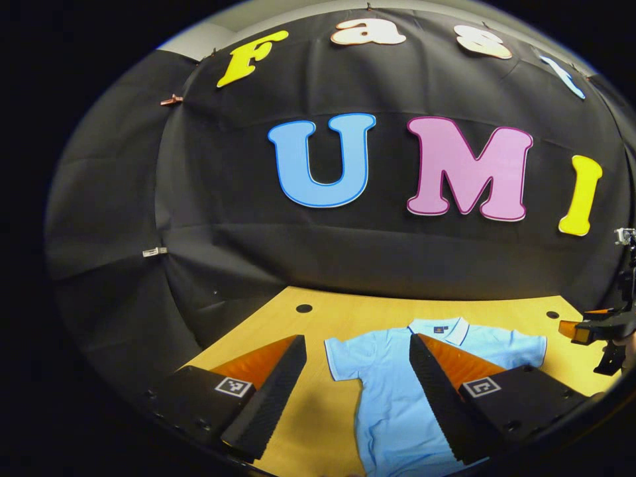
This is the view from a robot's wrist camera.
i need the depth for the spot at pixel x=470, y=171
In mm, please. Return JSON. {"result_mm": 399}
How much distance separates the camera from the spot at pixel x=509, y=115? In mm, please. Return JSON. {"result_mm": 292}
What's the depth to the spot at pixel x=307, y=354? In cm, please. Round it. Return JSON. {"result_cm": 43}
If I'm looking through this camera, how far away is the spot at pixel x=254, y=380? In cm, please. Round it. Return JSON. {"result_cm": 8}
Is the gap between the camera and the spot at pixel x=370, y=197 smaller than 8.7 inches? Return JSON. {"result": false}
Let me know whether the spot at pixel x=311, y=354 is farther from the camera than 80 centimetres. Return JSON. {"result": false}
